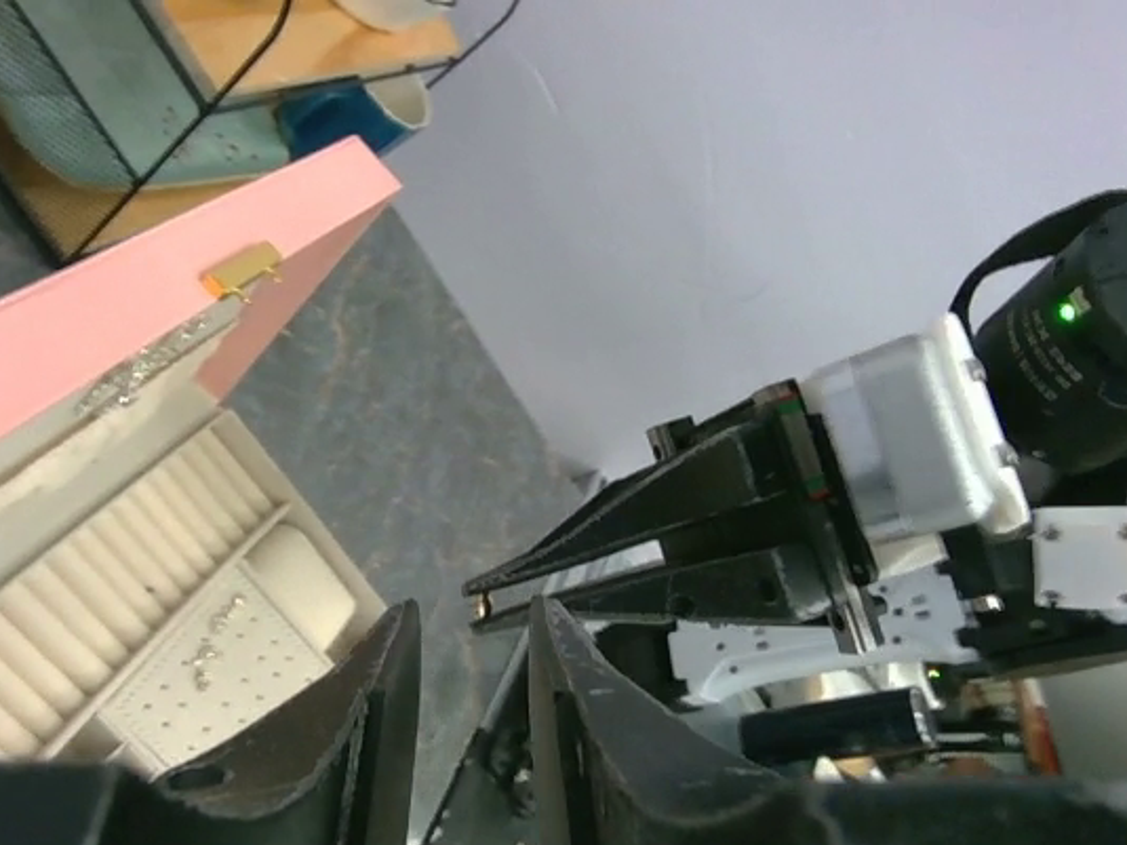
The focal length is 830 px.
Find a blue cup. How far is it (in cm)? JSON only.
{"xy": [380, 114], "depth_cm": 58.0}
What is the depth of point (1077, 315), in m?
0.21
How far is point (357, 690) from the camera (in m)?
0.10
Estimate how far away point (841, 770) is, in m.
0.91
